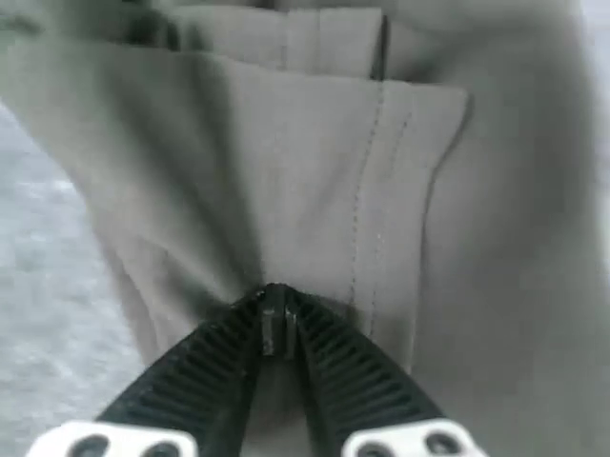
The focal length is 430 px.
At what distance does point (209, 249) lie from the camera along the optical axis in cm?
11.6

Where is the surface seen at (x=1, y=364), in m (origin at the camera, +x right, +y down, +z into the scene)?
(-0.093, 0.040, 0.127)

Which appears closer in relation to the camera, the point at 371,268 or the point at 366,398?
the point at 366,398

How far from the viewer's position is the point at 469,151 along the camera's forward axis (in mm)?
118

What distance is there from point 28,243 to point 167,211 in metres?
0.040

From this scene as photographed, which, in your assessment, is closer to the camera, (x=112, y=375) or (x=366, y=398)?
(x=366, y=398)

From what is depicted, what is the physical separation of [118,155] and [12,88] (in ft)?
0.086

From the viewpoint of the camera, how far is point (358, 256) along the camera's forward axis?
0.406 ft

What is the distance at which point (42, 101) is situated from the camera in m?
0.098

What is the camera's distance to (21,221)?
4.45 inches

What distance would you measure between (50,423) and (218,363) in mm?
79

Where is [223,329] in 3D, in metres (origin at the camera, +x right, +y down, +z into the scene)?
(-0.023, 0.025, 0.107)

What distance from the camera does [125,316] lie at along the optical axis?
0.398ft

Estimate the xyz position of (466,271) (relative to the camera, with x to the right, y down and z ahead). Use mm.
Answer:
(45, 13, 127)

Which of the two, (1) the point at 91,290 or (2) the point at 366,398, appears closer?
(2) the point at 366,398

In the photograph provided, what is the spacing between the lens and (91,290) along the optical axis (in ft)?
0.395

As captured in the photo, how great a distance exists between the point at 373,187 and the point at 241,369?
0.059 meters

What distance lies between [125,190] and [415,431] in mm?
84

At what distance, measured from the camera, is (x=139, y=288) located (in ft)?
0.380

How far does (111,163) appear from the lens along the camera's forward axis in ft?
0.340
